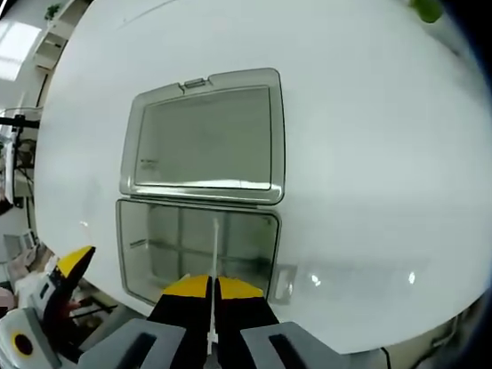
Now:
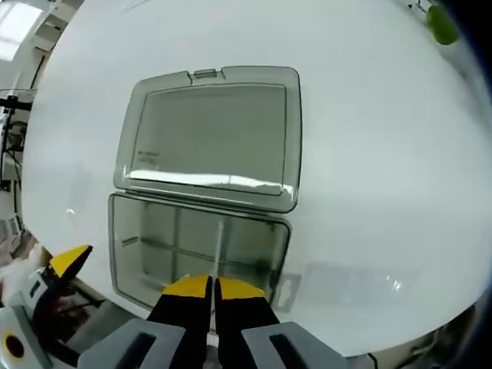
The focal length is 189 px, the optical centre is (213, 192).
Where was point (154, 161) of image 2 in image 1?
[154, 168]
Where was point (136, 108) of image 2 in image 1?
[136, 120]
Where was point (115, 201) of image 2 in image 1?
[121, 206]
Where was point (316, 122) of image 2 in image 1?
[303, 118]
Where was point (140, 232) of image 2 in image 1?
[147, 234]
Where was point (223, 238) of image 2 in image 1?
[223, 236]
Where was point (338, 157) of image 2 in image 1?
[328, 150]
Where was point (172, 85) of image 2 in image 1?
[166, 97]
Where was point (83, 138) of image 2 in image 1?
[89, 151]
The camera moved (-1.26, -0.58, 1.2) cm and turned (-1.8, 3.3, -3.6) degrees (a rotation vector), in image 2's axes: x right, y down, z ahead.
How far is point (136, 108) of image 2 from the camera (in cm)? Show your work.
Match in image 1: (136, 120)
Lens distortion: too large to triangulate
Estimated depth ≈ 17.0 cm
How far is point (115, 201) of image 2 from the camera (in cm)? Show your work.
Match in image 1: (121, 206)
Lens distortion: too large to triangulate
Estimated depth ≈ 16.5 cm
